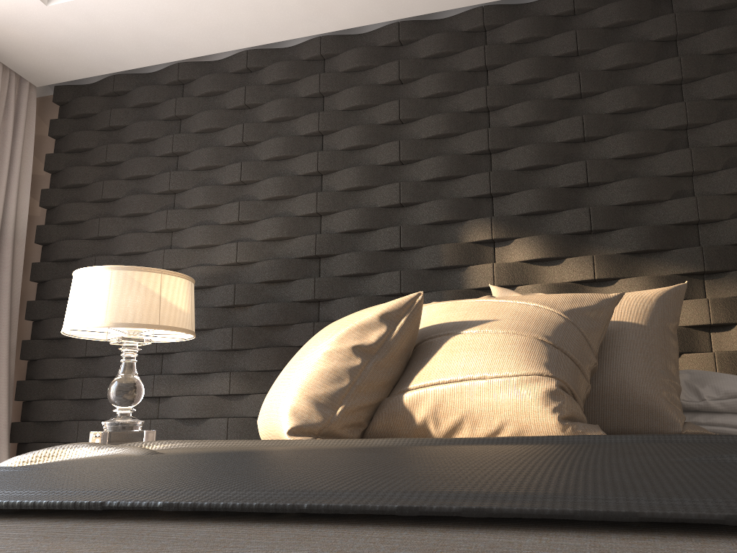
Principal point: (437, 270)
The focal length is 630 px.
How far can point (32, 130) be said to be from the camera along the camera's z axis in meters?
3.45

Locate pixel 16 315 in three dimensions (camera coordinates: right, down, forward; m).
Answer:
(-2.14, 0.23, 3.22)

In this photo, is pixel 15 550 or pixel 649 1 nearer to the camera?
pixel 15 550

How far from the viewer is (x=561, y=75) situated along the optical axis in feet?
8.92

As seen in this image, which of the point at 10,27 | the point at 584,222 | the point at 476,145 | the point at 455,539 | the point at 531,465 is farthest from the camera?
the point at 10,27

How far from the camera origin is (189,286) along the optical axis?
2.46 meters

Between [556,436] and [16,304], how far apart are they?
3.16m

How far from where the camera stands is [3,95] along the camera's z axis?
3.28 meters

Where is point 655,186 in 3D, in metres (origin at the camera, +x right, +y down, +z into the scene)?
(0.85, -0.33, 2.49)

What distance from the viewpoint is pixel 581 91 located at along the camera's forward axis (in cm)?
265

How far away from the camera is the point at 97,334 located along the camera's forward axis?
2.55 meters

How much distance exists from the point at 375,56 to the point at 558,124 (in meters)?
0.94

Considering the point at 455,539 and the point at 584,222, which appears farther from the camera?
the point at 584,222

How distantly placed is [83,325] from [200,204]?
3.21 feet

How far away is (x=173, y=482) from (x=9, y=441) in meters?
2.98

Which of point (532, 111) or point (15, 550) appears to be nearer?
point (15, 550)

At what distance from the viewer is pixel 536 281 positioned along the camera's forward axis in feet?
8.42

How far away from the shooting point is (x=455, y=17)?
292 centimetres

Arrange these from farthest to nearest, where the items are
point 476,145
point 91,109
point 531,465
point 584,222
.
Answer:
1. point 91,109
2. point 476,145
3. point 584,222
4. point 531,465

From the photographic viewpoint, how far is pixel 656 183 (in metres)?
2.49

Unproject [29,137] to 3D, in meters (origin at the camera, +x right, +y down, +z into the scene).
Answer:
(-2.21, -0.72, 3.43)

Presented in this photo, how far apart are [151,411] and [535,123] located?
7.12 feet

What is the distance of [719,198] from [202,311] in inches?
89.2
